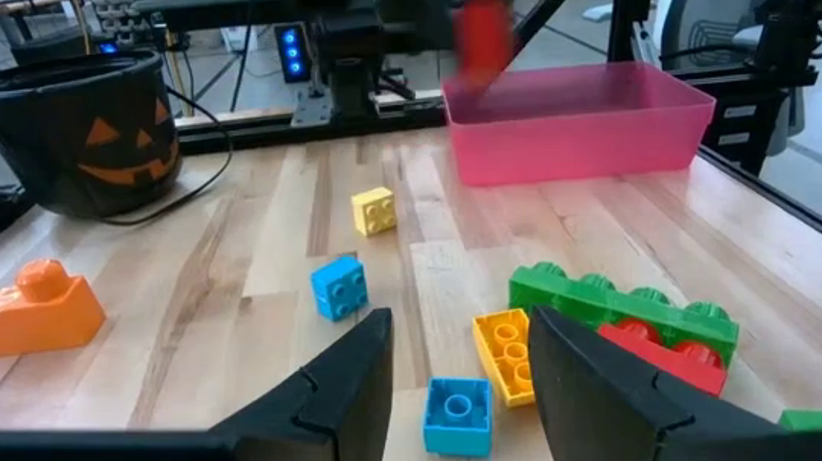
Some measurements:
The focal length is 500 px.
Prompt: Suppose a sound pulse were emitted from the camera. Which would it hit later, the yellow brick located at (373, 204) or the small blue brick located at (457, 420)?
(A) the small blue brick (B) the yellow brick
Response: B

Prompt: If a perception system reported the yellow brick located at (373, 204)'s side relative to the gripper in the camera view without error, which side would it report, right or left?
(A) left (B) right
Response: A

Prompt: Suppose we store range-from-camera for the yellow brick located at (373, 204) and the small blue brick located at (457, 420). Which gets the maximum of the two ranges, the small blue brick located at (457, 420) or the yellow brick located at (373, 204)?
(A) the yellow brick (B) the small blue brick
Response: A

